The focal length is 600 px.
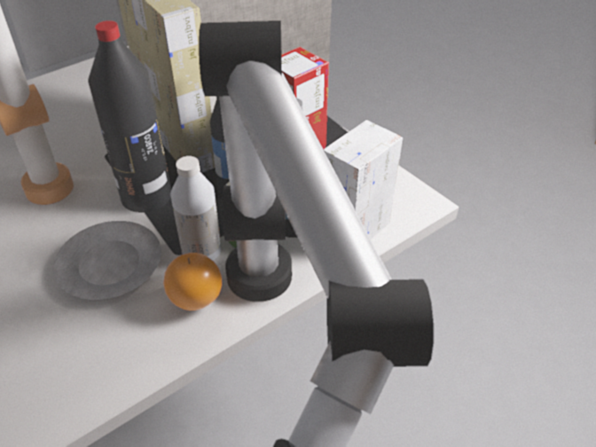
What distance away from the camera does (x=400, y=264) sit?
2.117 metres

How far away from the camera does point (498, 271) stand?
2.094m

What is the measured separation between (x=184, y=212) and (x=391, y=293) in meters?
0.425

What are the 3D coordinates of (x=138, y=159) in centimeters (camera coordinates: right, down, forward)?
(-24.8, -10.0, 92.6)

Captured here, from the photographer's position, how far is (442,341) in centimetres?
188.7

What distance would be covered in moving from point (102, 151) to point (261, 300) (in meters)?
0.482

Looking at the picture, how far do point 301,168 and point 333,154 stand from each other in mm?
299

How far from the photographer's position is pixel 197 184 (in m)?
0.829

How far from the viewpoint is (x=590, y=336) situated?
1.904 meters

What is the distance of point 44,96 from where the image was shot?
126.4cm

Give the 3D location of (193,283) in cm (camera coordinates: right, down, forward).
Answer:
(-14.0, 8.1, 80.5)

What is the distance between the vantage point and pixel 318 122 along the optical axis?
1.004 metres

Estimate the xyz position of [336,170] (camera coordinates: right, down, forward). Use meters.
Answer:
(0.054, -0.074, 0.846)

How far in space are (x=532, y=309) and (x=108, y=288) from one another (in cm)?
152.4

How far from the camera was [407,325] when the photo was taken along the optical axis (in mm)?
485

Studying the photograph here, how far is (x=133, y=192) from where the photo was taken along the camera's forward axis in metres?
0.970

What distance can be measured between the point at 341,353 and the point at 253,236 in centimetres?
32.4

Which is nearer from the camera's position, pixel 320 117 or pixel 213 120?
pixel 213 120

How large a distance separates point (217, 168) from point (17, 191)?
367 millimetres
